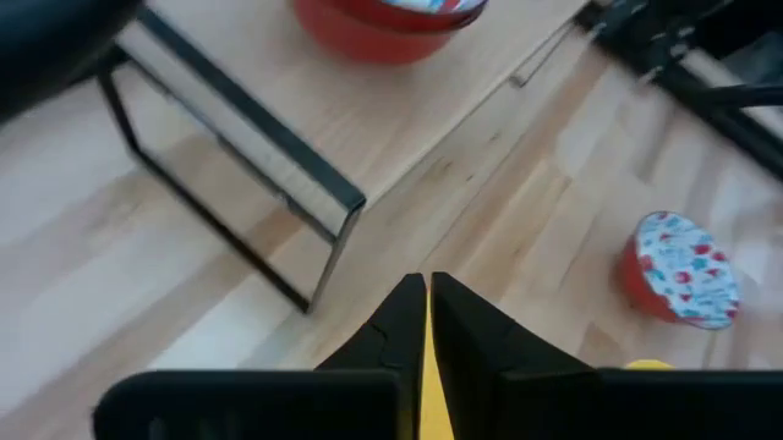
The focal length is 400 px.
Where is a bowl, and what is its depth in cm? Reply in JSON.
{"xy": [371, 43], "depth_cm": 19.0}
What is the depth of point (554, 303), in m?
0.38
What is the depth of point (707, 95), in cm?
60.0
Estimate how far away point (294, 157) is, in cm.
16.0
